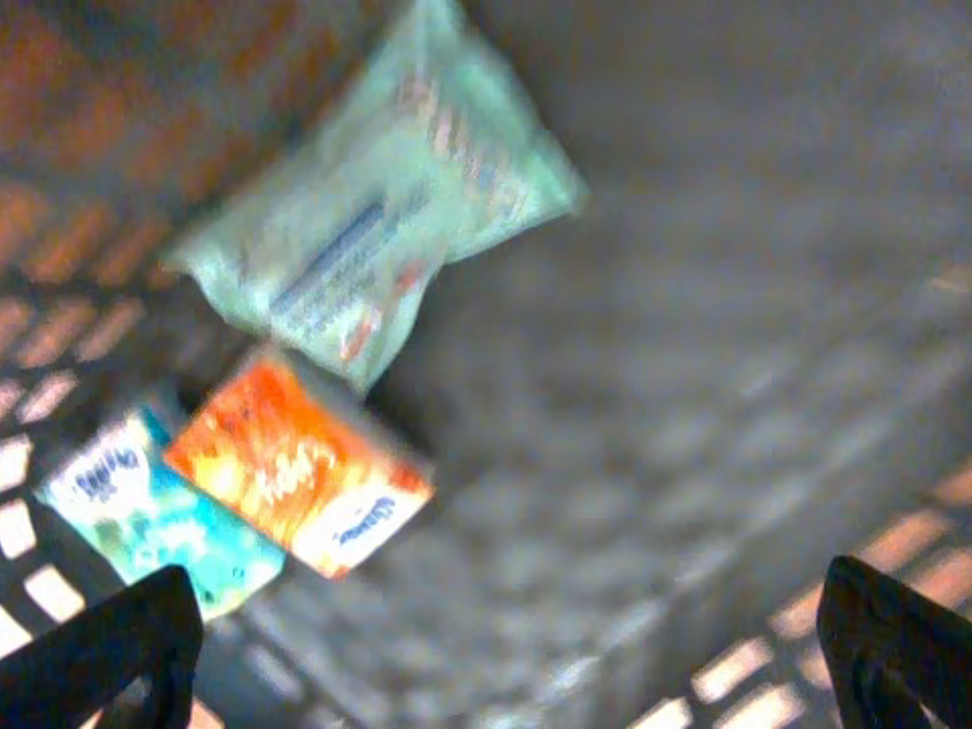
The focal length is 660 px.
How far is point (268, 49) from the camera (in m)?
0.160
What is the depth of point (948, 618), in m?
0.073
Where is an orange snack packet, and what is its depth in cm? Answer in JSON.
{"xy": [320, 487], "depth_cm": 21.7}
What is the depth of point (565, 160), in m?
0.225
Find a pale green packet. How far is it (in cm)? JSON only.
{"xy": [428, 171], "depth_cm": 18.9}
